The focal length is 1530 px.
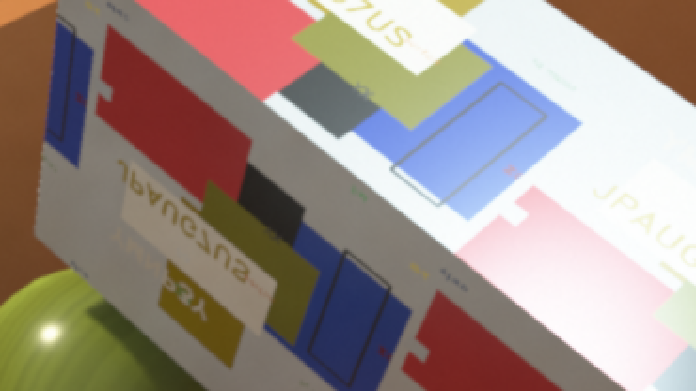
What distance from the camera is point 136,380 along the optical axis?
36.1 cm

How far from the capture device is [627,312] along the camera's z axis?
0.870ft

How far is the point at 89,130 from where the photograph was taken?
0.321 meters

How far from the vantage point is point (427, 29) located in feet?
0.985

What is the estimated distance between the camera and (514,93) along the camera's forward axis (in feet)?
0.964
